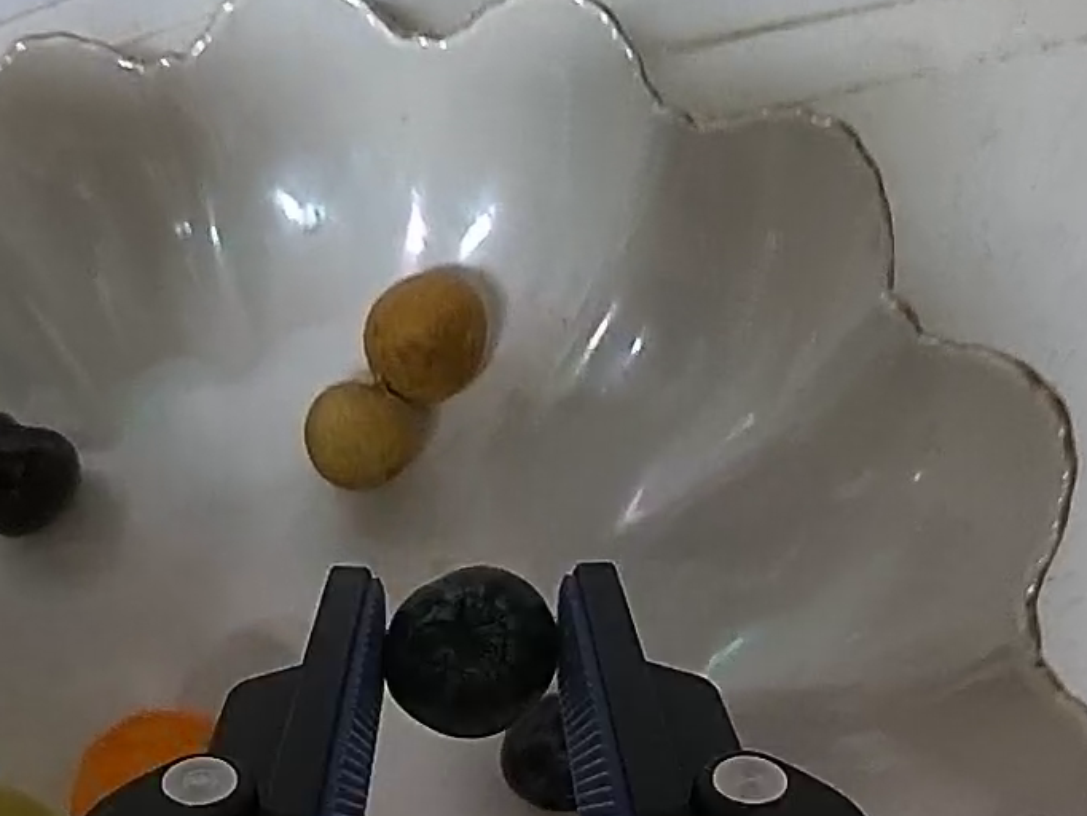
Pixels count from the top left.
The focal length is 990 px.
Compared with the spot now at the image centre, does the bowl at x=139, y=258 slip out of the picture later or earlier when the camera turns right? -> Earlier.
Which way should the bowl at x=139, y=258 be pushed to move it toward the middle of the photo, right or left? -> Right.
